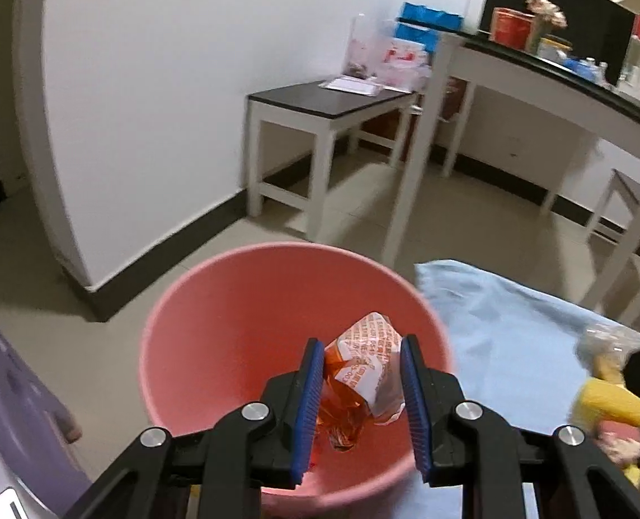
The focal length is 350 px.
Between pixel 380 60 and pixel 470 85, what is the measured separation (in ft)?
1.531

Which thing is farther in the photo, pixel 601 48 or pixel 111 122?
pixel 601 48

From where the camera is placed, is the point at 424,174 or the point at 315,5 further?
the point at 424,174

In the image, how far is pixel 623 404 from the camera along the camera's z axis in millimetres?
190

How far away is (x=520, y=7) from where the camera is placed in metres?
1.019

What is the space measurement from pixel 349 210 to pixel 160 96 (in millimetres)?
863

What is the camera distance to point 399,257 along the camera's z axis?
1.167 metres

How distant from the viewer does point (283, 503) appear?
0.465ft

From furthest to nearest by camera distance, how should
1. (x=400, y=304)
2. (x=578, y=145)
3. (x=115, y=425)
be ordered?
(x=578, y=145) → (x=115, y=425) → (x=400, y=304)

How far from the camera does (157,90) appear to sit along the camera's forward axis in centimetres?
68.4

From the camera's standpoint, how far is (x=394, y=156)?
1.719m

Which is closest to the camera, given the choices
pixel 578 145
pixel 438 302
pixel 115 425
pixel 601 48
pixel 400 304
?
pixel 400 304

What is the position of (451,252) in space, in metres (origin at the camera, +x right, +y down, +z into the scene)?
(0.491, -0.027, 1.232)

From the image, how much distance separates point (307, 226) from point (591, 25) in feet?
5.042

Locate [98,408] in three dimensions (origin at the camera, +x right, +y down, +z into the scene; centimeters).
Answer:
(-51.8, 33.5, 61.5)

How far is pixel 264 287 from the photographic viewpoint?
321 millimetres

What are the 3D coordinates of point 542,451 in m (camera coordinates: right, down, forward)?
(0.053, 0.048, 0.061)

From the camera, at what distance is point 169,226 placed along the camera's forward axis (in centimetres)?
93.4

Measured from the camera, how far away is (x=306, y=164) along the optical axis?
1.505 metres

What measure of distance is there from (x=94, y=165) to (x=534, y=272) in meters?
1.495

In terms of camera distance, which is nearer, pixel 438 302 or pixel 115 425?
pixel 438 302

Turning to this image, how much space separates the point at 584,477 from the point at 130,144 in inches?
34.53

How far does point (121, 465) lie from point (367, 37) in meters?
1.699
